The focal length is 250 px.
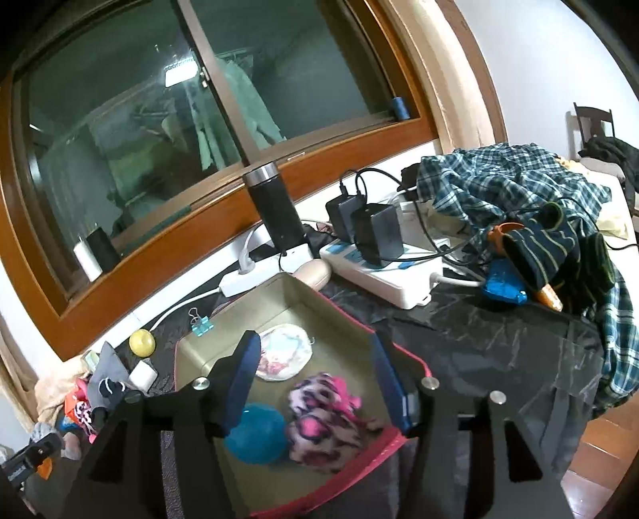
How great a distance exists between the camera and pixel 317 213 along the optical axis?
0.706 meters

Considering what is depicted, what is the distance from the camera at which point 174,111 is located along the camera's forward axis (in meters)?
0.658

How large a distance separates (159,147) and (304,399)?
91.9 centimetres

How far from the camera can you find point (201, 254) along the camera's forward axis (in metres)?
0.566

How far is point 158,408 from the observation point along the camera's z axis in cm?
6.1

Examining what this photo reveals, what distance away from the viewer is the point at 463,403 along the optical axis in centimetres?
6.2

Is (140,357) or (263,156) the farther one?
(263,156)

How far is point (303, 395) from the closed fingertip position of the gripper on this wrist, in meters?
0.072

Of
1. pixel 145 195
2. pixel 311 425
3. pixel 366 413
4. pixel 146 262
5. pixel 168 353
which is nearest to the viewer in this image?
pixel 311 425

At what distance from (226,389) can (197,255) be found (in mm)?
559

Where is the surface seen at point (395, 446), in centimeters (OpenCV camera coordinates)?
(5.5, 11.7, 12.9)

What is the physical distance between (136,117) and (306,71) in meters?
0.687

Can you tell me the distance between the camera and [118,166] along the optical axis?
0.599m

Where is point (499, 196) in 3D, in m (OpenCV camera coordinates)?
(0.292, -0.120, 0.292)

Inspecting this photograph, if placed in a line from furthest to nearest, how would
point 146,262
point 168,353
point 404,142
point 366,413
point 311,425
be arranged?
point 404,142 → point 146,262 → point 168,353 → point 366,413 → point 311,425

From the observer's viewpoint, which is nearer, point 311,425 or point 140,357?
point 311,425

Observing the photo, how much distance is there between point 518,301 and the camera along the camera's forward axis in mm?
174

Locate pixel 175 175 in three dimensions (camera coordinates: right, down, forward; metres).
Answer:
(-0.487, -0.341, 0.712)

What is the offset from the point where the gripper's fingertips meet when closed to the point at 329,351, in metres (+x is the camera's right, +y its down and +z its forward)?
(0.015, 0.048, 0.122)

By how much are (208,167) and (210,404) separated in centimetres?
86.2

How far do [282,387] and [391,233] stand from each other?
206mm

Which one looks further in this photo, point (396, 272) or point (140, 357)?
point (140, 357)

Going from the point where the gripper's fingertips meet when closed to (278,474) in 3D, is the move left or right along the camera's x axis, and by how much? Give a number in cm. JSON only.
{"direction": "left", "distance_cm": 3.0}

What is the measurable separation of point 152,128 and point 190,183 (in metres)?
0.287

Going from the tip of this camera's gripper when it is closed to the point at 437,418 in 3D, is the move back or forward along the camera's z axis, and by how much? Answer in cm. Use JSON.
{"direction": "back", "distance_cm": 7.4}

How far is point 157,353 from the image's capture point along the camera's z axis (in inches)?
14.69

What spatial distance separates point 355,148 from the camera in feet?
2.337
